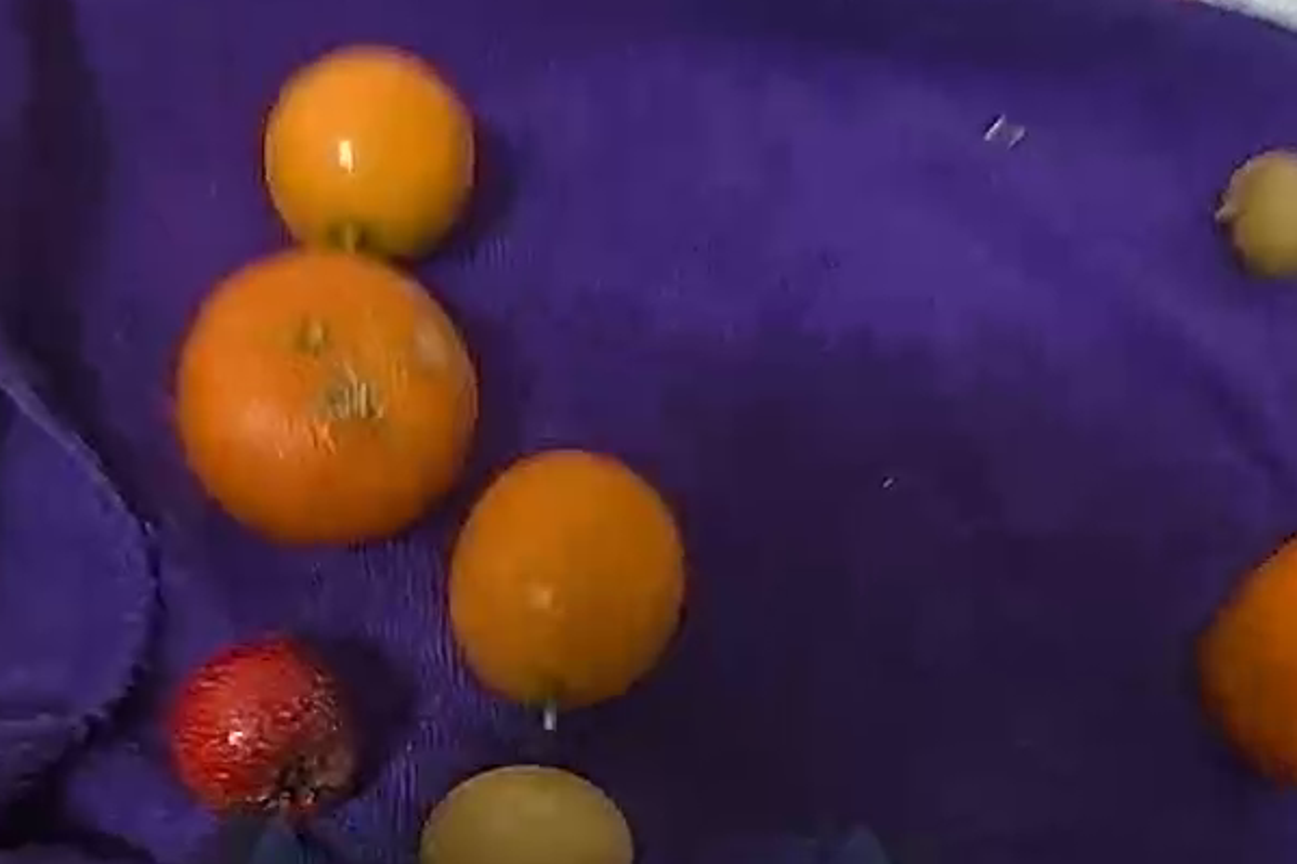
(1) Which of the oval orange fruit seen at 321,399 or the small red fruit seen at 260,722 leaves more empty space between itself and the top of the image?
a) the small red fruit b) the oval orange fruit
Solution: a) the small red fruit
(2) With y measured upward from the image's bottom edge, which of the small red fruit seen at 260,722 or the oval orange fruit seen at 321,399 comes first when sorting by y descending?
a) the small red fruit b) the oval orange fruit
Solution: b) the oval orange fruit
